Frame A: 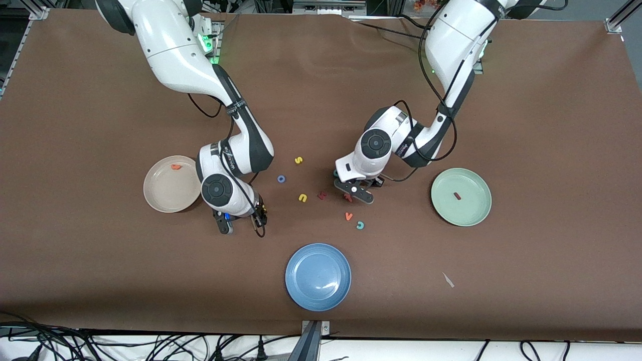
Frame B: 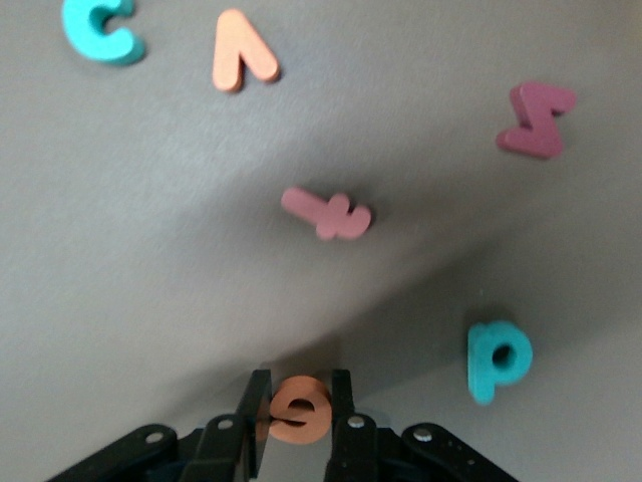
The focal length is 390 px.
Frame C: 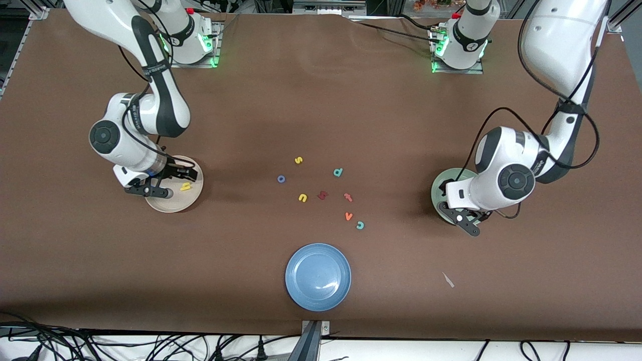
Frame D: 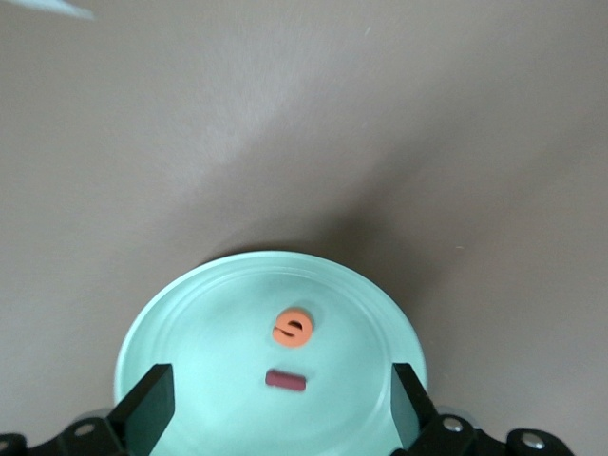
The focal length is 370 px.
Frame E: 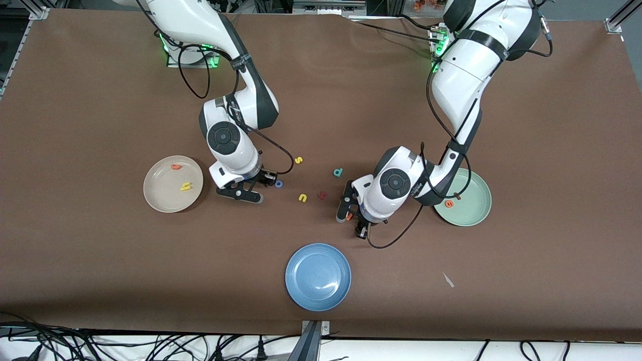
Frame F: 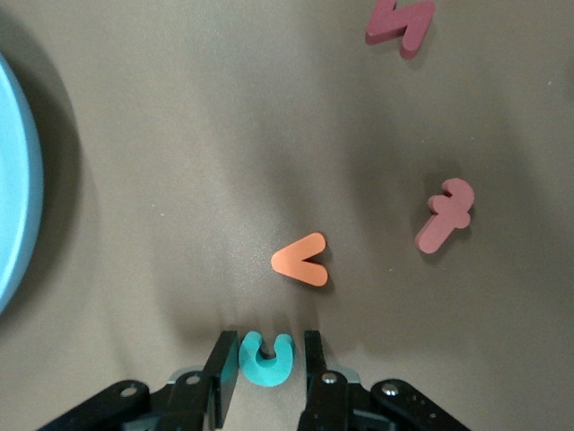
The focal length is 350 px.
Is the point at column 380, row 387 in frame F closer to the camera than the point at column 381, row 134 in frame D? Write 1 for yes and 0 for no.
1

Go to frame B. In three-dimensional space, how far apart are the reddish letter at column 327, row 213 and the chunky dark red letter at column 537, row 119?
85 mm

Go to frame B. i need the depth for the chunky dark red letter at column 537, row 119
142 mm

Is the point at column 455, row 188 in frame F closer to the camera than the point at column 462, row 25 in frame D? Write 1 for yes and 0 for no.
1

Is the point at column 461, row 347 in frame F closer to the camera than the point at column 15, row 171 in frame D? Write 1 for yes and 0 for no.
1

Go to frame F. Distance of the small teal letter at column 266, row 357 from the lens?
158 mm

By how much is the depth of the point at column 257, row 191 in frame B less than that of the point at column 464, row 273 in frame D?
102 mm

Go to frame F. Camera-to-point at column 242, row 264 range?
160 mm

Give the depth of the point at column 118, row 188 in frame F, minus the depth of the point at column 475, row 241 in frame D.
-79 mm

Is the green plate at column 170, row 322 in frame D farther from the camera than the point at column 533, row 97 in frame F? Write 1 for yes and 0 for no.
1

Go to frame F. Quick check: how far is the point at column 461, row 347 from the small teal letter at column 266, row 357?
85 mm

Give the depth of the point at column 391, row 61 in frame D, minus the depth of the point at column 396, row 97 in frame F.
65 mm

